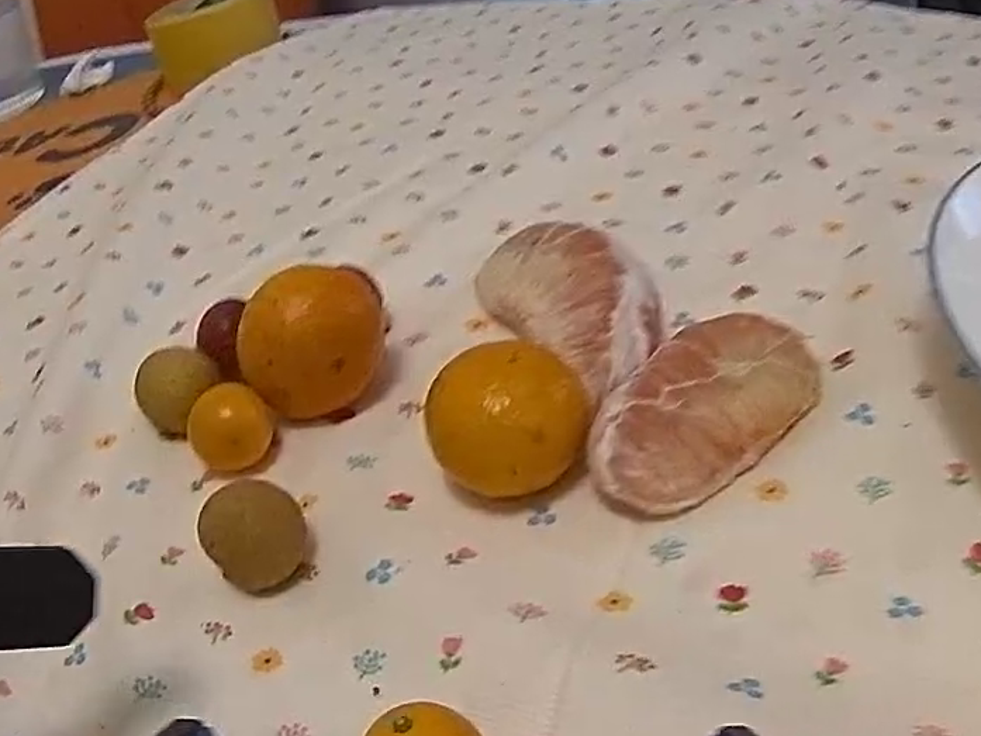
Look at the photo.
[INFO] width (the small orange at (314,324)): 41 mm
[INFO] the yellow tape roll camera distance: 570 mm
[INFO] camera-to-small orange at (314,324) distance: 281 mm
